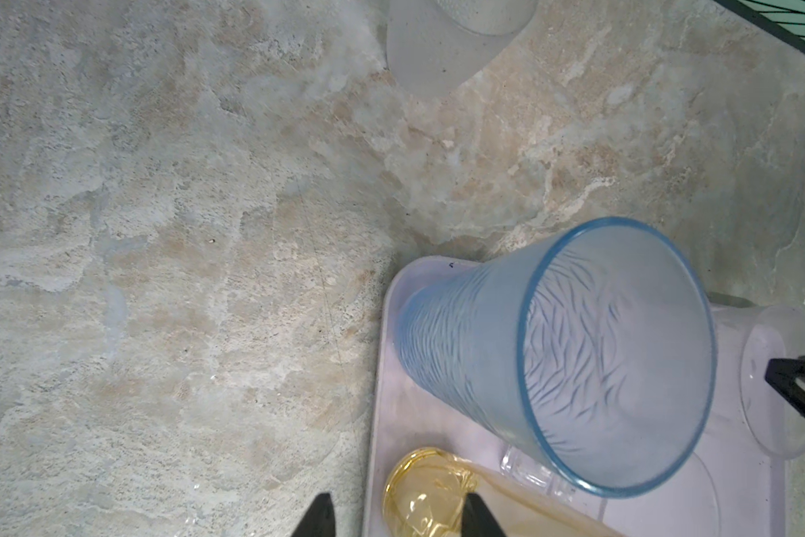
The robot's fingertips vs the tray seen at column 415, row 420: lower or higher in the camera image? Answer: The robot's fingertips are lower in the camera image.
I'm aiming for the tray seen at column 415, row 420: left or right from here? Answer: The answer is right.
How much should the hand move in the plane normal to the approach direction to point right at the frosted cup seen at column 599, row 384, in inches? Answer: Move 3.5 in to the right and 0.9 in down.
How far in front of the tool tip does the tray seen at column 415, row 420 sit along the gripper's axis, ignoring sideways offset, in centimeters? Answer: Around 12.5 cm to go.
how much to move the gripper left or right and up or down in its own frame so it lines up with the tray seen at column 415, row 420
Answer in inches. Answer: The in-plane displacement from the gripper axis to the tray seen at column 415, row 420 amounts to 0.5 in to the right and 3.6 in down.
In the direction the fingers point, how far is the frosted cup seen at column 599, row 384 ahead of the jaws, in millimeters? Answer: 72 mm forward.
